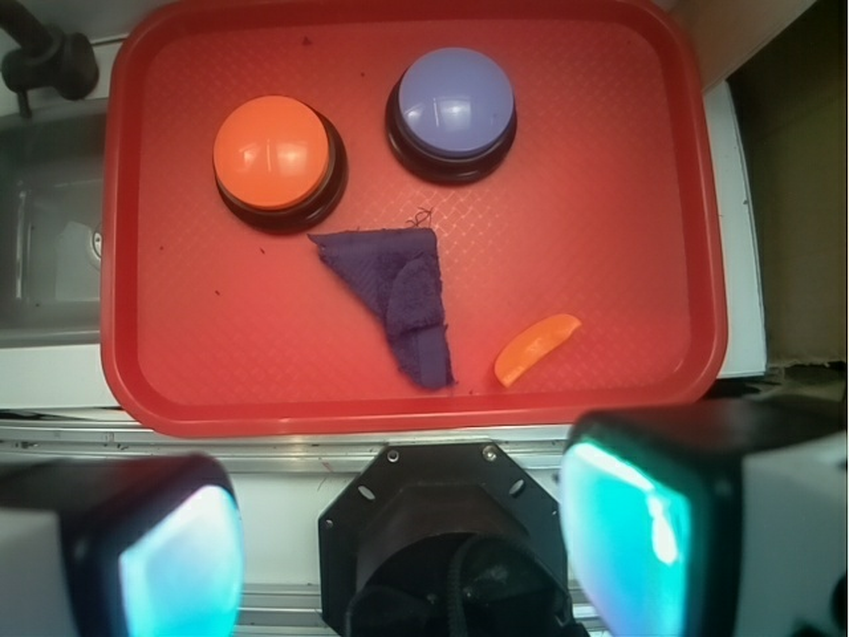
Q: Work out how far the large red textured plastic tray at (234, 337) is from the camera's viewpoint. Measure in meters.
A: 0.278m.
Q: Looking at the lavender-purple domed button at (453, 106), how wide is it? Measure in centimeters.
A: 7.7cm.
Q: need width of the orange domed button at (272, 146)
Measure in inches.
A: 2.6in.
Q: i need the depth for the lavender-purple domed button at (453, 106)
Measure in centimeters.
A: 25.5cm.
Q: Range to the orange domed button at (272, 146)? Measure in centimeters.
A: 24.9cm.
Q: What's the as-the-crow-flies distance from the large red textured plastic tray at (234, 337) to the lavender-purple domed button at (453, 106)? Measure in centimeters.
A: 19.6cm.
